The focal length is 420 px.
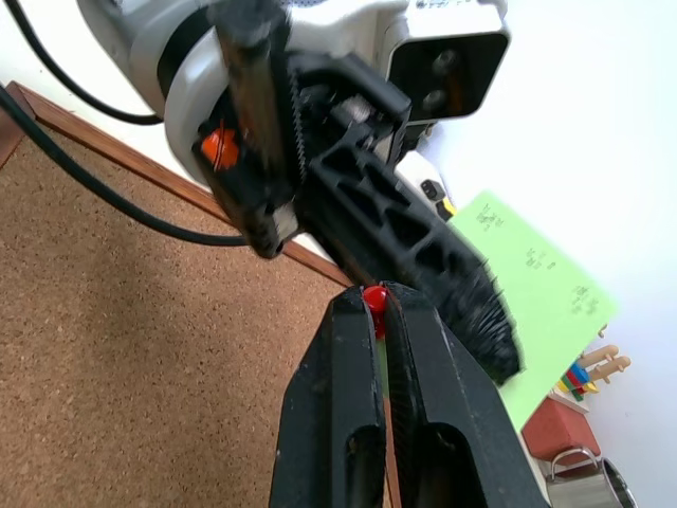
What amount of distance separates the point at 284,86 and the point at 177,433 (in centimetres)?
16.5

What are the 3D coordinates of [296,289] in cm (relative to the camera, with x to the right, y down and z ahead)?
(-2.8, 2.7, 31.6)

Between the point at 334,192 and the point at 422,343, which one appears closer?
the point at 422,343

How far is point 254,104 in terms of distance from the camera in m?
0.091

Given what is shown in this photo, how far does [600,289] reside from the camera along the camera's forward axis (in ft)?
0.416

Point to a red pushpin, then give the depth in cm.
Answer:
(374,298), 8.9 cm

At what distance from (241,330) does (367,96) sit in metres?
0.170

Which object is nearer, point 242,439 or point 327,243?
point 327,243

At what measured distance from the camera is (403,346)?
7.2cm

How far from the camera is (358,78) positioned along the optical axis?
0.411 ft

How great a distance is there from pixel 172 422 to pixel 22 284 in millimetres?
89

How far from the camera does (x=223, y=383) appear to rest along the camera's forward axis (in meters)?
0.222

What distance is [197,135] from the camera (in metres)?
0.124

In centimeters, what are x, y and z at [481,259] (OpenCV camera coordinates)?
(3.9, 0.1, 10.9)

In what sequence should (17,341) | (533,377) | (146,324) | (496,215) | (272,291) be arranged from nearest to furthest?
(533,377) < (496,215) < (17,341) < (146,324) < (272,291)

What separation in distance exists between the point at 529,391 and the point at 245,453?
152 millimetres

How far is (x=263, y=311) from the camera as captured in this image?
0.902ft

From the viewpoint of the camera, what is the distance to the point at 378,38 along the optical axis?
13.9cm
